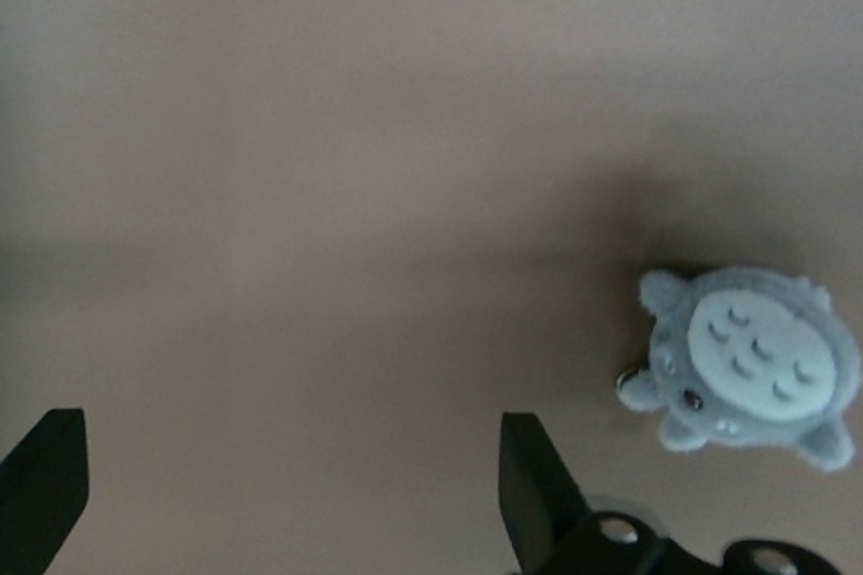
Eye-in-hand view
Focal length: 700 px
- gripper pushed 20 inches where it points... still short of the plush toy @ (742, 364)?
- no
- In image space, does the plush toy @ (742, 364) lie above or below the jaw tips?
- In the 2D image, the plush toy @ (742, 364) is above the jaw tips.
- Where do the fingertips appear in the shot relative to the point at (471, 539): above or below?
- In the shot, the fingertips are above the point at (471, 539).
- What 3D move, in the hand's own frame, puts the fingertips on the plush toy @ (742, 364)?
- Shift 20.9 centimeters to the right, 4.0 centimeters down and 17.5 centimeters forward.
